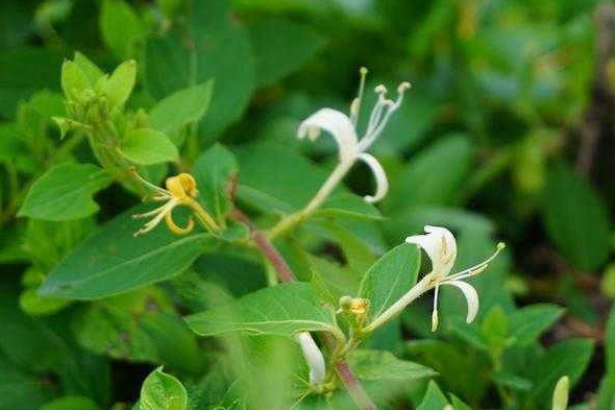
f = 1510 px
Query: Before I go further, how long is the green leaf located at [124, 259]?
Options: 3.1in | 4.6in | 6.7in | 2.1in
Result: 2.1in
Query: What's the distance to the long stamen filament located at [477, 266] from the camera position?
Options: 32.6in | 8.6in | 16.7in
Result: 16.7in
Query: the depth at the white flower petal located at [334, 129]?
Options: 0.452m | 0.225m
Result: 0.452m
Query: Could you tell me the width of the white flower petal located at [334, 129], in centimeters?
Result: 0.8cm
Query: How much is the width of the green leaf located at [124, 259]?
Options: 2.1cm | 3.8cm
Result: 2.1cm
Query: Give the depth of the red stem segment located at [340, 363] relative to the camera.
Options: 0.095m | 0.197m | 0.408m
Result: 0.408m
